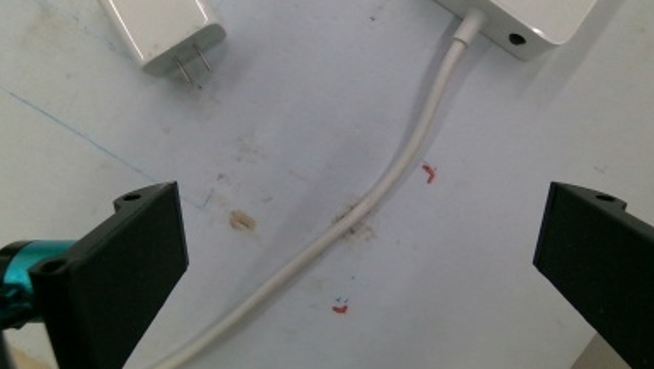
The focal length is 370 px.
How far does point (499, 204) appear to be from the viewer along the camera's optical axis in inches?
8.52

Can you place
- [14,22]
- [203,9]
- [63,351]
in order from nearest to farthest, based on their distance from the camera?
[63,351]
[203,9]
[14,22]

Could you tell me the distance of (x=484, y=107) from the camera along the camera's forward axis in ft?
0.70

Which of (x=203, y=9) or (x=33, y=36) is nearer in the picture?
(x=203, y=9)

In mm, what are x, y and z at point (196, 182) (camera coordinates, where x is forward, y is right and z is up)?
(213, -75, 1)

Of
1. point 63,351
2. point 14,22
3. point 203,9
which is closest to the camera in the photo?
point 63,351

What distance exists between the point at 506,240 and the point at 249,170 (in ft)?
0.51

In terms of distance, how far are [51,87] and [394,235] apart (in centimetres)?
21.2

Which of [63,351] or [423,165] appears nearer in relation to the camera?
[63,351]

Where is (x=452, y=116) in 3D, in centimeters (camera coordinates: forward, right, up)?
(21.2, 7.2, 3.9)

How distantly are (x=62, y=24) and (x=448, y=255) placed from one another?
25.6 centimetres

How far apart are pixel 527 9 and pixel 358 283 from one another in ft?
0.55

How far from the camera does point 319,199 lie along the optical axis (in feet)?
0.70

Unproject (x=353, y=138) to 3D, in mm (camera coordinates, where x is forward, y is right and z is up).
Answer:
(212, 15, 26)

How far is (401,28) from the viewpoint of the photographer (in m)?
0.21

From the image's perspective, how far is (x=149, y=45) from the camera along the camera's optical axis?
0.596 feet

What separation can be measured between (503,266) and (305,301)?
4.72 inches

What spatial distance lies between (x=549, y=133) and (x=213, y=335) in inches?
9.02

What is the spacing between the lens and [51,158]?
0.691 feet

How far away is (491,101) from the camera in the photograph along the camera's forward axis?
0.696 ft

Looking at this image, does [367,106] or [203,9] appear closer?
[203,9]

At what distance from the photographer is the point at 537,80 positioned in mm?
212

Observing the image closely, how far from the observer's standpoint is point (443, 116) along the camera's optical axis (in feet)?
0.70
